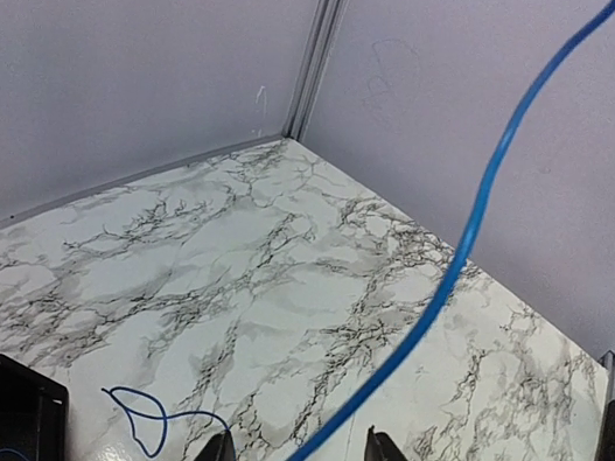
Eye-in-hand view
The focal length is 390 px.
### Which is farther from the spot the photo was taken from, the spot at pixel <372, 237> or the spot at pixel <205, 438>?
the spot at pixel <372, 237>

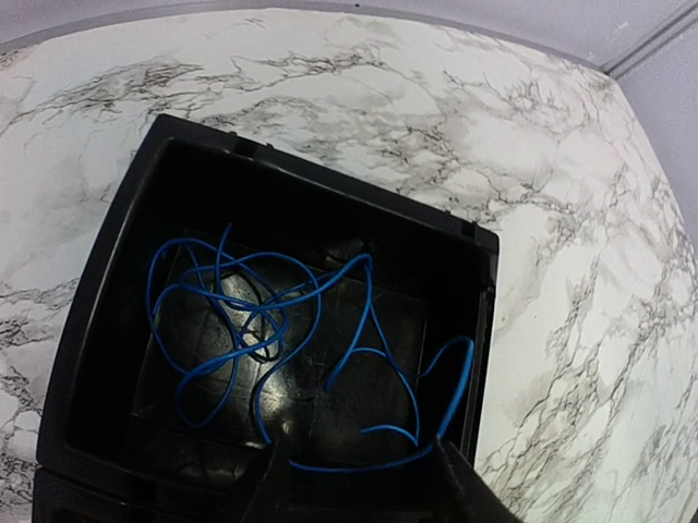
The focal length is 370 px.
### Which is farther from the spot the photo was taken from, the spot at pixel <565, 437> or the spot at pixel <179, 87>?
the spot at pixel <565, 437>

